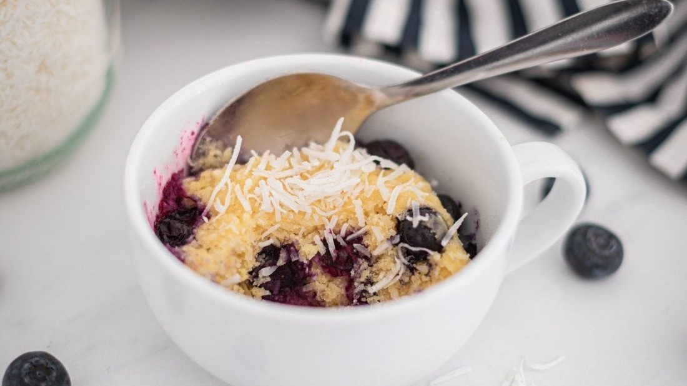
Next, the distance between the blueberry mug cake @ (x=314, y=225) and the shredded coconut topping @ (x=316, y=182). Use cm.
1.1 centimeters
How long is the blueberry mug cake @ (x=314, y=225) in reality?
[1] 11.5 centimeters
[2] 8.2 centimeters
[2] 8.2 centimeters
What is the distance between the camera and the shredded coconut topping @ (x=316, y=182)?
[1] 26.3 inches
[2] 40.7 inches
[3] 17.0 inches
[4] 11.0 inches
[4] 11.0 inches
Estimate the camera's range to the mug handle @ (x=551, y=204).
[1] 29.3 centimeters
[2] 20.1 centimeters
[1] 29.3 centimeters
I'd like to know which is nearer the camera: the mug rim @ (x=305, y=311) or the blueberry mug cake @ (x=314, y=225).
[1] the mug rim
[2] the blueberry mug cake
[1] the mug rim
